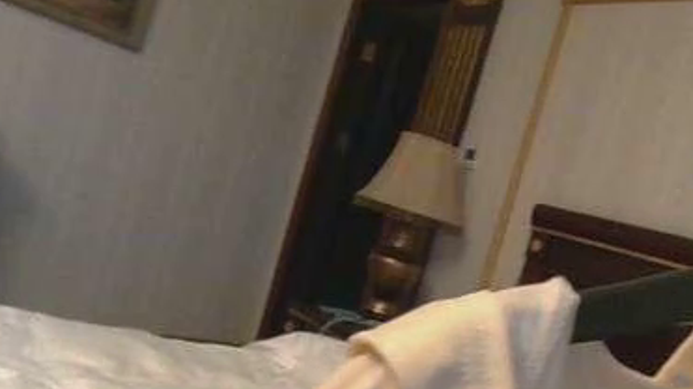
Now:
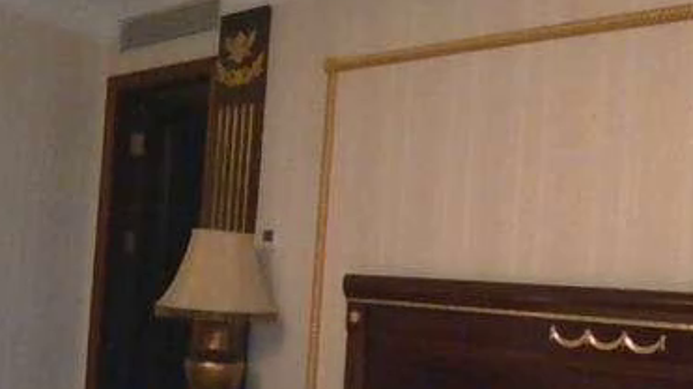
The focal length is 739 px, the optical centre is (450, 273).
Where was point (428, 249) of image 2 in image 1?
[624, 193]
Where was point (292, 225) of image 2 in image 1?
[495, 148]
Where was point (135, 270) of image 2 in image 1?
[341, 168]
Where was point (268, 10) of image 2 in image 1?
out of view
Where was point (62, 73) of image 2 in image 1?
out of view
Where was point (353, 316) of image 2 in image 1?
[535, 245]
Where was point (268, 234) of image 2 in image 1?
[470, 153]
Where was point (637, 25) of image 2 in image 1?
out of view
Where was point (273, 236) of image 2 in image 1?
[475, 155]
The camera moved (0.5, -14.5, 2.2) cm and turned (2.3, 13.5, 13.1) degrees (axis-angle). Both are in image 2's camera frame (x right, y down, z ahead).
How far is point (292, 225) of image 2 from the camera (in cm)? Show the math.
Match in image 1: (495, 148)
Lens distortion: small
Corrected for the turn = (495, 148) rotated by (-2.3, -13.5, -13.1) degrees = (295, 189)
Shift in y = 189 − 225 = -36 px
Pixels from centre = 189 − 273 = -84 px
Depth = (focal length × move down − pixels from centre × move ahead) ÷ shift = (739 × (-14.5) − (-84) × 2.2) ÷ (-36) = (-10715.5 − (-184.8)) ÷ (-36) = -10530.7 ÷ (-36) = 292.5 cm
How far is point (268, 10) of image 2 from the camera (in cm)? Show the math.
Match in image 1: out of view, so can't triangulate
Depth by eye ≈ 301.5 cm
